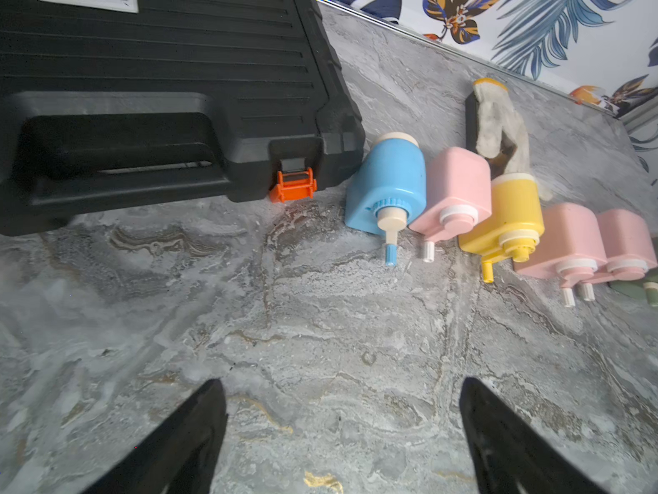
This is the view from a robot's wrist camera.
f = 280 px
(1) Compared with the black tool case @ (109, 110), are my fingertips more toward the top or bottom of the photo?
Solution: The fingertips are closer to the bottom edge than the black tool case @ (109, 110).
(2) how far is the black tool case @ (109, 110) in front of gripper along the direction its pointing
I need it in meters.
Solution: About 0.140 m.
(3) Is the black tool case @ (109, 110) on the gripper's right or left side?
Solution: The black tool case @ (109, 110)? left.
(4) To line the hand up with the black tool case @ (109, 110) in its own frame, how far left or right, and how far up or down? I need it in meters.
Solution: It's 0.156 m to the left and 0.074 m up.
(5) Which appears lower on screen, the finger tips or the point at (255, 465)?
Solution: In the photo, the point at (255, 465) appears lower than the finger tips.
